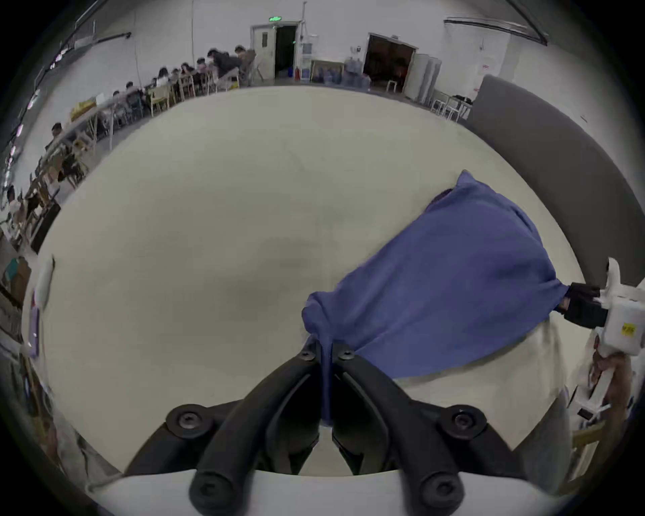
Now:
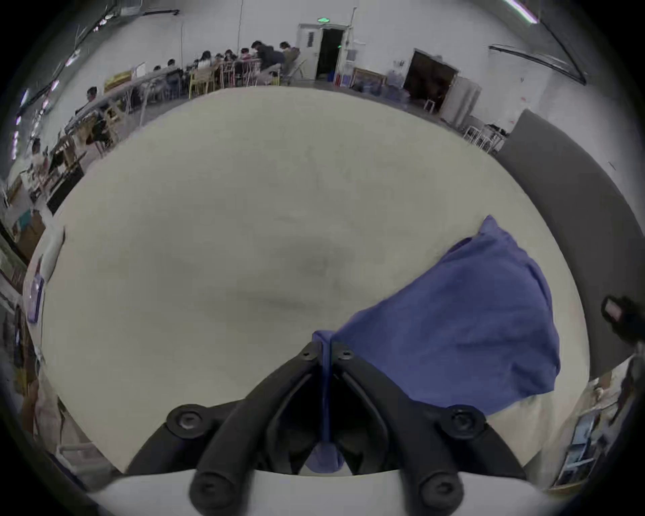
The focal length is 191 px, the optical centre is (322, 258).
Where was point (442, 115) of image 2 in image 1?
[406, 93]
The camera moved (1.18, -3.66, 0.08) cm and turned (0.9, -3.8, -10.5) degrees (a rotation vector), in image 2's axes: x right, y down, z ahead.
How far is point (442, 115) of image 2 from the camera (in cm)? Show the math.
Match in image 1: (406, 93)
Lens distortion: too large to triangulate
Estimated depth ≈ 428.2 cm
